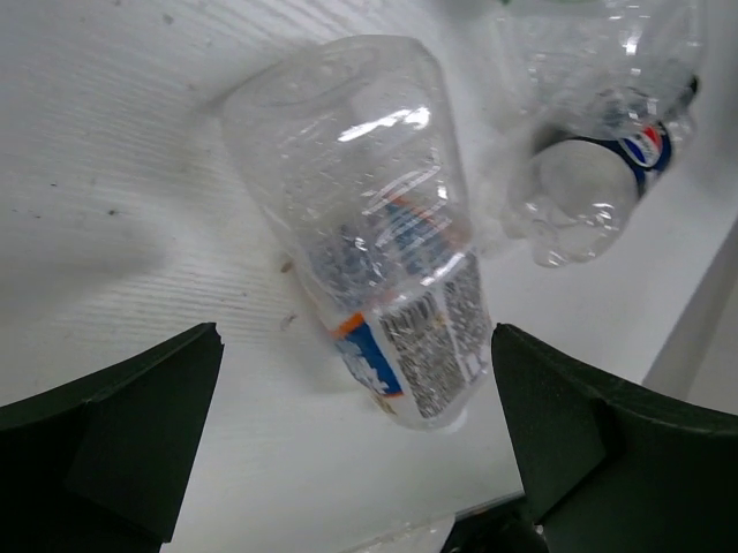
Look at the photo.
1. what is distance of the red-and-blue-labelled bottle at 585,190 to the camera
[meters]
0.223 meters
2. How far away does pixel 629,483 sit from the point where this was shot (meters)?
0.071 meters
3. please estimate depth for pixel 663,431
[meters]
0.062 meters
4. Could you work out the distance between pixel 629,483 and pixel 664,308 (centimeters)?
53.5 centimeters
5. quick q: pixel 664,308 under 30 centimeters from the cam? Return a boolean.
false
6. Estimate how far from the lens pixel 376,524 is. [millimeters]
339 millimeters
